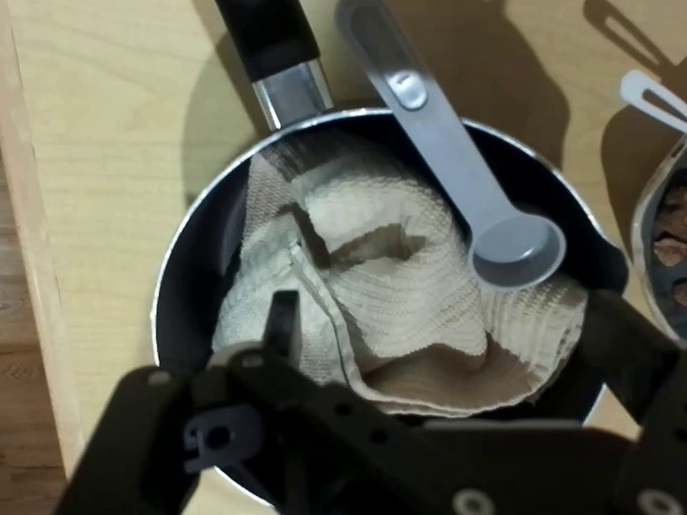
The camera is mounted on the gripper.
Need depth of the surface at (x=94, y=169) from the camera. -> 29.0 cm
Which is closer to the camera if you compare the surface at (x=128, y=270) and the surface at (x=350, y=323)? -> the surface at (x=350, y=323)
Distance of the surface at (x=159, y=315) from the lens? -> 22.3 cm
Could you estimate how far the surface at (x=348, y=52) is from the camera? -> 27.3 cm
